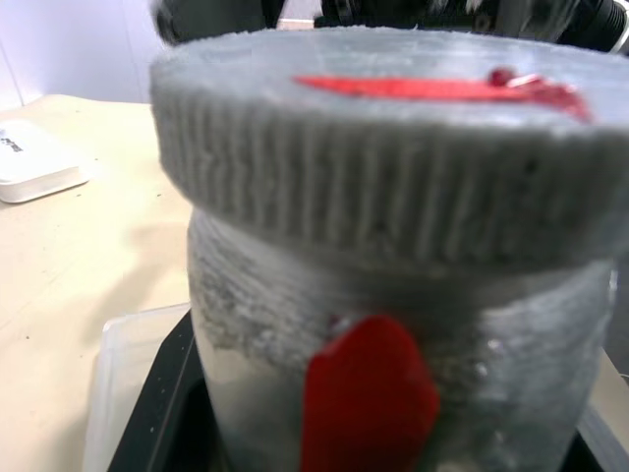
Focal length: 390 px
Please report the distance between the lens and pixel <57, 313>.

20.8cm

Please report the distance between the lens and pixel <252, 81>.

5.6cm

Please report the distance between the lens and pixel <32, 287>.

22.5cm

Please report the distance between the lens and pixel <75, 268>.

24.0cm

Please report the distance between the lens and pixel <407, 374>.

4.9cm

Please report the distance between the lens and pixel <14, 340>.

19.0cm

